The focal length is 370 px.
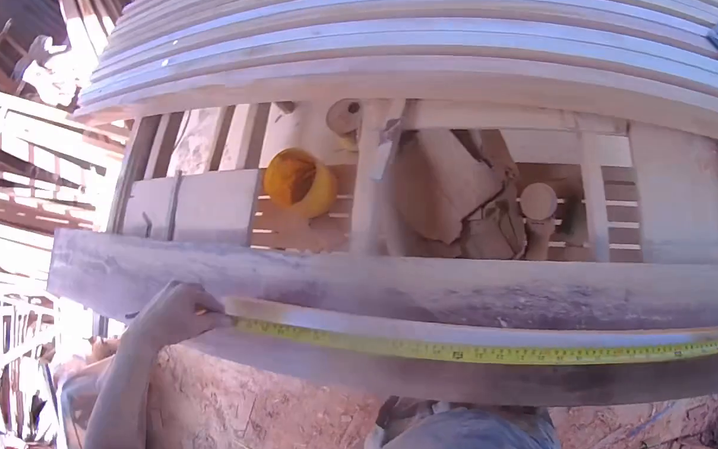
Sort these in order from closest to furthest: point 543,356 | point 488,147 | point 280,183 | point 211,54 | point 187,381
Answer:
point 543,356 < point 211,54 < point 488,147 < point 280,183 < point 187,381

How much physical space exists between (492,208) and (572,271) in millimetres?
414

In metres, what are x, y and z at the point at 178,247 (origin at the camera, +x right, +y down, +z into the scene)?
(-0.389, 0.049, 0.718)

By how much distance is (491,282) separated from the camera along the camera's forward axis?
523 millimetres

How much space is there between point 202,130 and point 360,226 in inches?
66.74

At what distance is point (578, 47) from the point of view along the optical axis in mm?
505

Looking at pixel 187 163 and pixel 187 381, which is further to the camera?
pixel 187 163

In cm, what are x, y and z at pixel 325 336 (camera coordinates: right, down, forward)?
(-4.3, 14.3, 45.1)

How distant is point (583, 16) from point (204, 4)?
0.869 m

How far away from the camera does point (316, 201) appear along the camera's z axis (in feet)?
3.336

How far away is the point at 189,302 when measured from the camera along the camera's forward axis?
17.07 inches

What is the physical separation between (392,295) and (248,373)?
124.7 centimetres

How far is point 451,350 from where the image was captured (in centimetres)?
40.0

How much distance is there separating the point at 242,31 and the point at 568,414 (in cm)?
155.1

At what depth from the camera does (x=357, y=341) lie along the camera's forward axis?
1.426 feet

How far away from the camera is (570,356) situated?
14.14 inches

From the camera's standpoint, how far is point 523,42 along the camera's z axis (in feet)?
1.741

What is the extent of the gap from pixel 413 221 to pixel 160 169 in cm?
71.6

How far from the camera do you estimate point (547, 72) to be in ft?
1.808

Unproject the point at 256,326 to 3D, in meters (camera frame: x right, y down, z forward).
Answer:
(-0.141, 0.139, 0.471)

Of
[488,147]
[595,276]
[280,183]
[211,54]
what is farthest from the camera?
[280,183]

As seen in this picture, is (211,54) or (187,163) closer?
(211,54)
